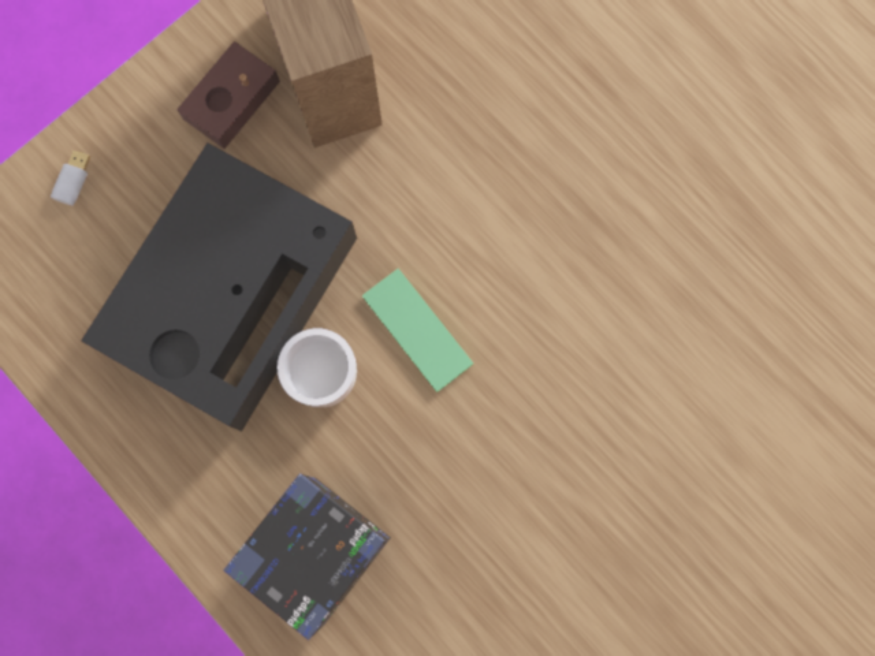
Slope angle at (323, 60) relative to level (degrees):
1°
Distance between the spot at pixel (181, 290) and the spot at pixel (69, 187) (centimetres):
13 centimeters
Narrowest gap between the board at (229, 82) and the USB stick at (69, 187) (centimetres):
7 centimeters
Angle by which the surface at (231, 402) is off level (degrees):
1°
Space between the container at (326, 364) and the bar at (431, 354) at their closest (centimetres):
3 centimeters
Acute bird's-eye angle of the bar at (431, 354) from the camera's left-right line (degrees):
52°
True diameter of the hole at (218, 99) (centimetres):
2 centimeters
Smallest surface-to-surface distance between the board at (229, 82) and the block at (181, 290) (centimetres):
1 centimeter
